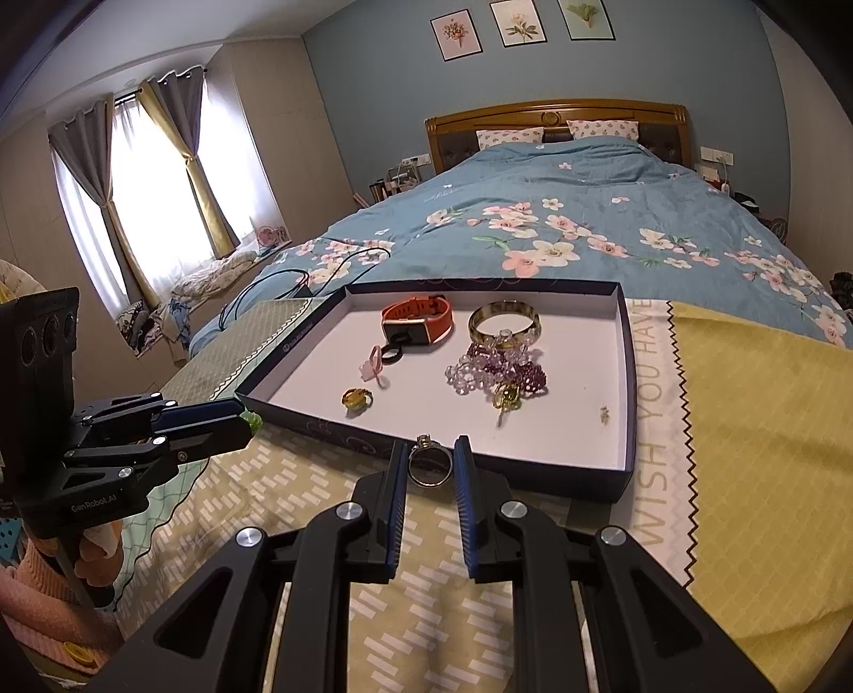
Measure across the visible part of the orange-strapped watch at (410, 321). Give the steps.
Real span ≈ 6.3 cm
Edges: (381, 324), (453, 318)
Apparent span = √((453 − 381)² + (324 − 318)²) = 72 px
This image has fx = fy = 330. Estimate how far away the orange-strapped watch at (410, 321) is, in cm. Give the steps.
Depth = focal length × real span ÷ apparent span = 330 × 6.3 ÷ 72 = 28.9 cm
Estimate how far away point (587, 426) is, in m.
0.181
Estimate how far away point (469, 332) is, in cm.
27.4
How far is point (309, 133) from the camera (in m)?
2.080
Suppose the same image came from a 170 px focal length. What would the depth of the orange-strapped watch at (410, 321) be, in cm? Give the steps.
Depth = focal length × real span ÷ apparent span = 170 × 6.3 ÷ 72 = 14.9 cm
